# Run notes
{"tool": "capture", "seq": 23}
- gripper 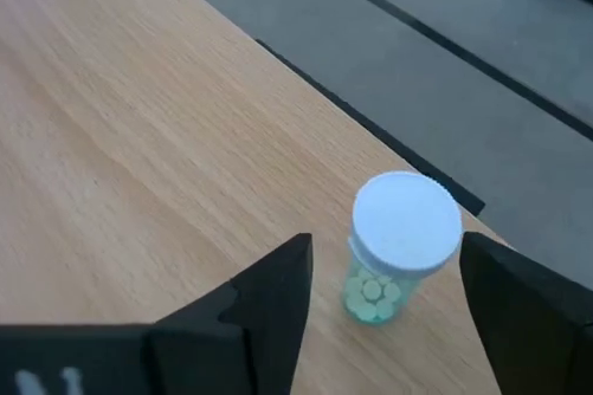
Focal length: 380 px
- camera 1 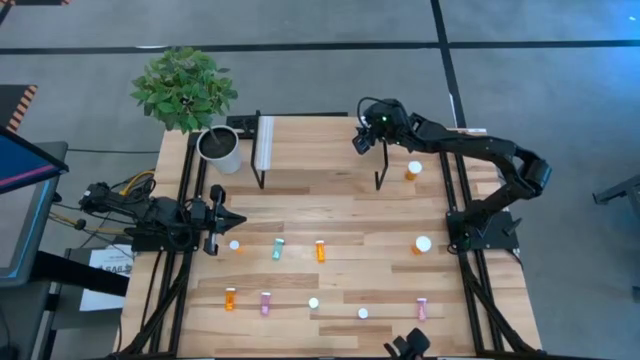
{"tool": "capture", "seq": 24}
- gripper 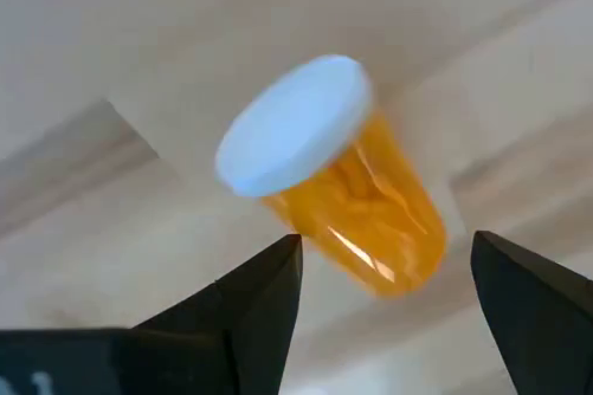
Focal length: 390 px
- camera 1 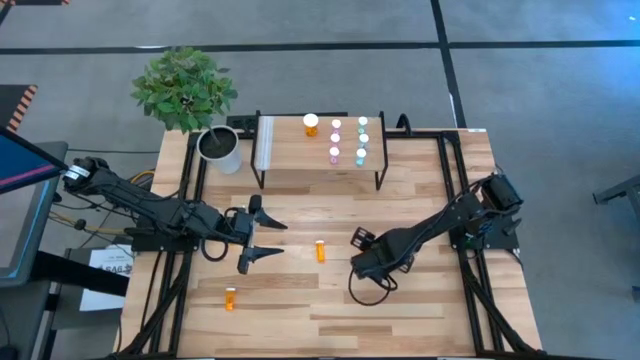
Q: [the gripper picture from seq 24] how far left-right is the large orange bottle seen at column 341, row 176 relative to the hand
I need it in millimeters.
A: 14 to the left
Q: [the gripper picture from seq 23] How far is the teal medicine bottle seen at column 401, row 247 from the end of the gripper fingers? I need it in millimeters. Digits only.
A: 21
